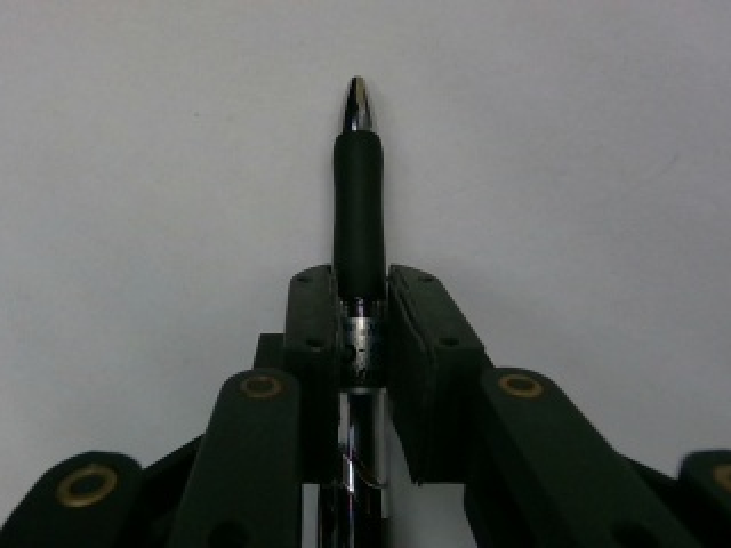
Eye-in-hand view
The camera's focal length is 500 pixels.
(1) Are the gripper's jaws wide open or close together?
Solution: The jaws are close together, one on each side of the object.
(2) How distant is the pen at x=357, y=186 from pixel x=375, y=113 (cm)? No need to be exact. Answer in JSON.
Solution: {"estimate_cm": 4}
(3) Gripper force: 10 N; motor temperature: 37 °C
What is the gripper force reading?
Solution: The gripper force reading is 10 N.
(4) What depth would a depth sensor at the camera report for pixel x=181, y=28 (cm)? No need to be exact. Answer in JSON.
Solution: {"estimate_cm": 13}
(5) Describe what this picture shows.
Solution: A dark robotic gripper has its jaws on either side of a pen with a black grip and a shiny metal tip, against a plain pale surface.
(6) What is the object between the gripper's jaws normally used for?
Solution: Writing or drawing.
(7) I need to know: is pixel x=697, y=320 nearer the camera than the pen at x=357, y=186 is? Answer in JSON.
Solution: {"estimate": false}
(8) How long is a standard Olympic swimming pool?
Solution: A standard Olympic swimming pool is 50 metres long.
